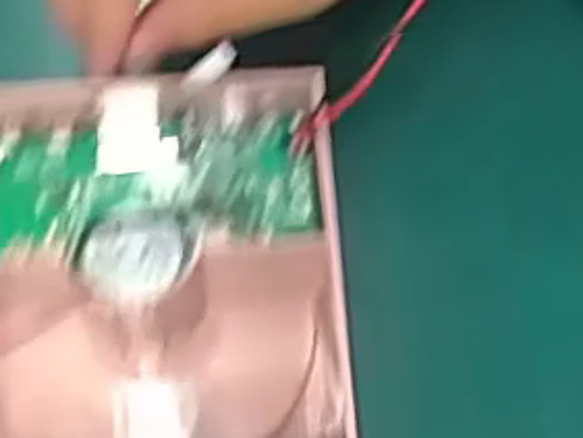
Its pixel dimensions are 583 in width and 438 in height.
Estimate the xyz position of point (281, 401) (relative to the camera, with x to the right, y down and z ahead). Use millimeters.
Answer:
(-3, 47, 302)

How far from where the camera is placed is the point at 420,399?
0.315m

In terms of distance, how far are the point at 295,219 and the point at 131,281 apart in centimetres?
4.5

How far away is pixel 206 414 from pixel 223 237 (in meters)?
0.045

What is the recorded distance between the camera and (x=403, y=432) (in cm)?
31.3

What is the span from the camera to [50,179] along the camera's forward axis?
0.982 feet

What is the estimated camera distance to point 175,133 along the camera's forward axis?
0.303m

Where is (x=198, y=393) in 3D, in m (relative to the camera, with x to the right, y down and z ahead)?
(-0.024, 0.045, 0.299)

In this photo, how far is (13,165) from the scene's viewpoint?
299 mm

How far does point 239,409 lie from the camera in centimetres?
29.8

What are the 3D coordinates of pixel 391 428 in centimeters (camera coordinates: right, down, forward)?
(2.7, 5.6, 31.4)

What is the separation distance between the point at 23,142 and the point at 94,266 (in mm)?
40

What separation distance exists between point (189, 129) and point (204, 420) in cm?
7.5

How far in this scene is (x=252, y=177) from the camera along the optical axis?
11.78 inches

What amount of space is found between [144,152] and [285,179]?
0.037 metres

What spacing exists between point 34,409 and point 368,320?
9.2 cm

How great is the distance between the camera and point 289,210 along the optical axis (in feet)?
0.976

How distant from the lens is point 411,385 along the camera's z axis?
315 millimetres
